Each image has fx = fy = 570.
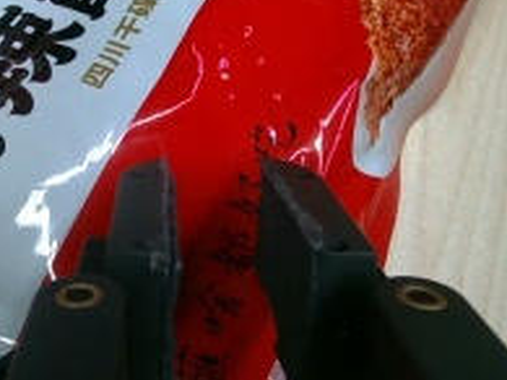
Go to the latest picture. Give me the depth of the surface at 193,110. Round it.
12 cm.

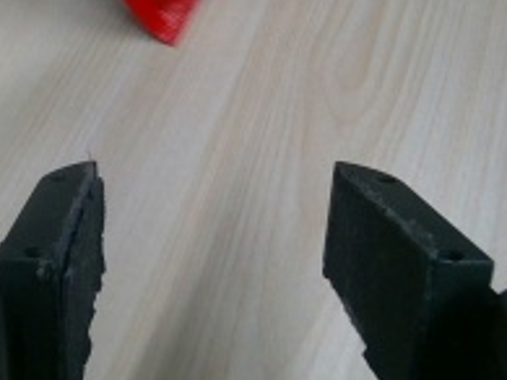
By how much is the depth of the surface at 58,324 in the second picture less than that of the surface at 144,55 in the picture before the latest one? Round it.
5 cm.

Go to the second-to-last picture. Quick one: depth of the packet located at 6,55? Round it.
12 cm.

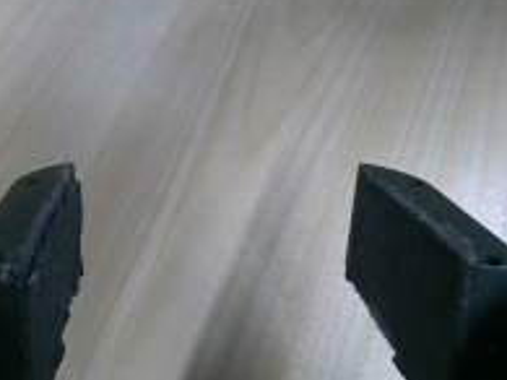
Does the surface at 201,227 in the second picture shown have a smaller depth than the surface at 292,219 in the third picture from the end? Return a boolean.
False

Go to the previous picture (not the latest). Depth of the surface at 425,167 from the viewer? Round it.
18 cm.

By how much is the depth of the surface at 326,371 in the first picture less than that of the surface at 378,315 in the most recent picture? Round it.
2 cm.

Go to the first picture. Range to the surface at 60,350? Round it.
6 cm.

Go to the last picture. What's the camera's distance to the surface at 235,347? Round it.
14 cm.

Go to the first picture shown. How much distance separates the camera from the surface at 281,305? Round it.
8 cm.

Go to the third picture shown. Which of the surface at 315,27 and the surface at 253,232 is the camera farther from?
The surface at 315,27.

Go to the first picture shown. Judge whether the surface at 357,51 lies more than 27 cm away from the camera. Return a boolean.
False

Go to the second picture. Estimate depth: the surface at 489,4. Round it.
22 cm.

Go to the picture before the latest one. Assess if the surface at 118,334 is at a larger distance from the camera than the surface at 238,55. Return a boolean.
False

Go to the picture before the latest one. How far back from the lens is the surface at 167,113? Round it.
18 cm.

